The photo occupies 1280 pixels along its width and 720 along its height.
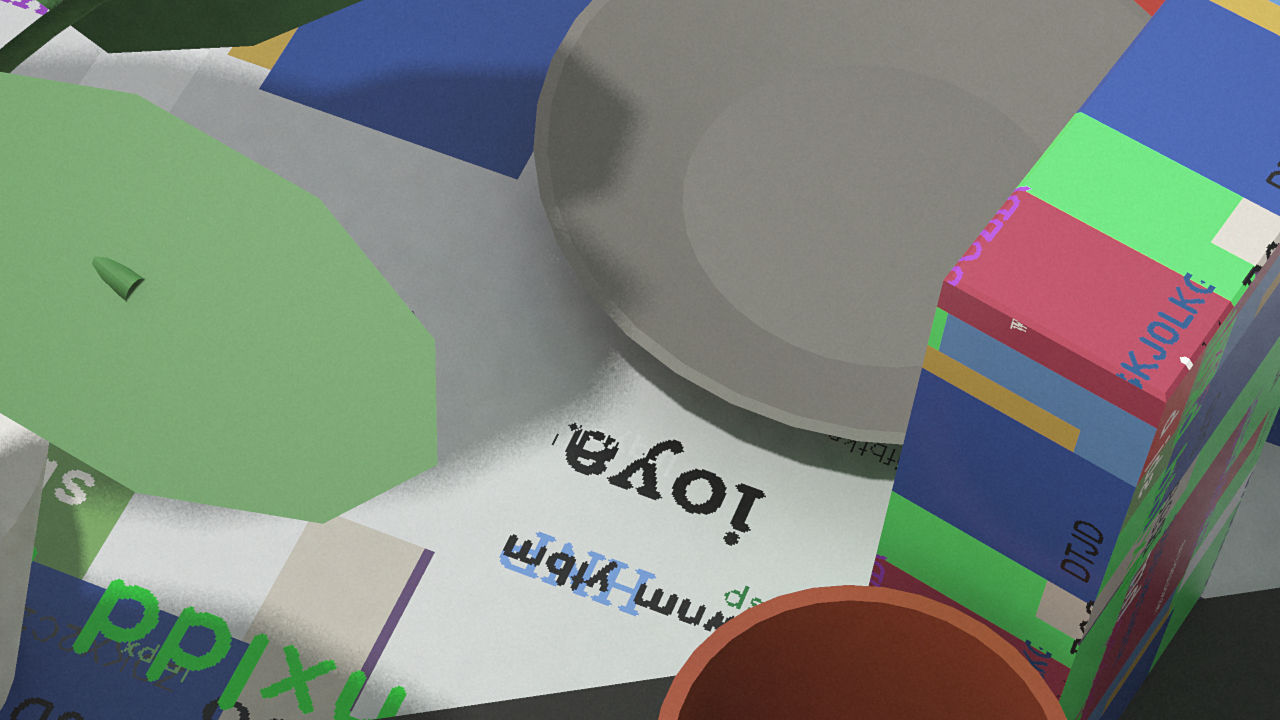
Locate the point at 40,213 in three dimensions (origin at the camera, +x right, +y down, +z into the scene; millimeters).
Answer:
(-82, -20, 416)

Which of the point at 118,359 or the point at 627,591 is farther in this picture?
the point at 627,591

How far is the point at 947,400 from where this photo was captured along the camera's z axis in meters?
0.476

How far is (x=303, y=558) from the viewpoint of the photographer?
62.7 centimetres

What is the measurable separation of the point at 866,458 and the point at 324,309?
0.842ft

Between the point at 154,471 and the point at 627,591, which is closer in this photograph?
the point at 154,471

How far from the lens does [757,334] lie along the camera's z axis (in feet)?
2.175

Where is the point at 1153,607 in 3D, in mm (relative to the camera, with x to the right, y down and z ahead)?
(95, 46, 568)

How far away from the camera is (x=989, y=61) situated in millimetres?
713

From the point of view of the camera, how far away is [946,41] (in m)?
0.715

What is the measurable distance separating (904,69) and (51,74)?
0.197 metres

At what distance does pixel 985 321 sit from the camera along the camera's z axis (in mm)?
457

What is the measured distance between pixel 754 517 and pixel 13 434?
16.8cm

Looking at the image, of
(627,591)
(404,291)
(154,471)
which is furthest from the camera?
(404,291)

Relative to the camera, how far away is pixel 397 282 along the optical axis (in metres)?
0.672

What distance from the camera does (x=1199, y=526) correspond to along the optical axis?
567 mm

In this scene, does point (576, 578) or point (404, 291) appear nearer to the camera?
point (576, 578)

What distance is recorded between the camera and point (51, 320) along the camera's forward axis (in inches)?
16.27

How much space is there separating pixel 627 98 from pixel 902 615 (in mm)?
219

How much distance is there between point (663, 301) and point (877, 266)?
0.053 meters

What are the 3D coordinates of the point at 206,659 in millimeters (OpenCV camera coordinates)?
(-87, 60, 611)

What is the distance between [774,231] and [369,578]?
126mm

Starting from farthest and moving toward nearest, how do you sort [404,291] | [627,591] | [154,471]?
[404,291]
[627,591]
[154,471]
